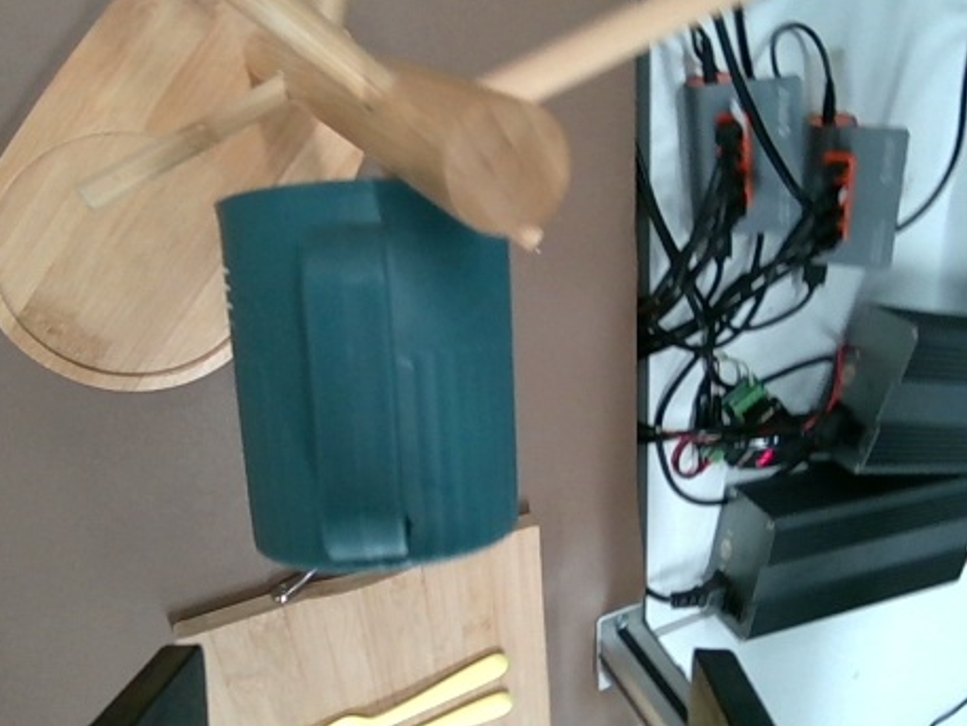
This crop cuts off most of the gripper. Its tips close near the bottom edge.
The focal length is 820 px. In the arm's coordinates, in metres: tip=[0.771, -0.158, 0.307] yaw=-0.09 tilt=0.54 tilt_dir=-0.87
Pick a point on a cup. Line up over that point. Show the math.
Cup: pixel (373, 377)
Spot straight below the gripper: (238, 266)
Error right in the picture ≈ 0.003 m
Error up in the picture ≈ 0.049 m (measured parallel to the ground, though from here the point appears below the landing spot)
Picture right, in the arm's axes = (cos(yaw), sin(yaw)) = (cos(-0.09), sin(-0.09)) = (0.996, -0.090)
Picture up, in the arm's axes = (-sin(yaw), cos(yaw)) = (0.090, 0.996)
Move = error right × picture right + error up × picture up = 0.003 × (0.996, -0.090) + 0.049 × (0.090, 0.996) = (0.007, 0.049) m
Goal = tip + move = (0.771, -0.158) + (0.007, 0.049) = (0.778, -0.109) m
Length of the move = √(0.007² + 0.049²) = 0.049 m
Already lined up (within 0.02 m)? 0.049 ≥ 0.02, so no
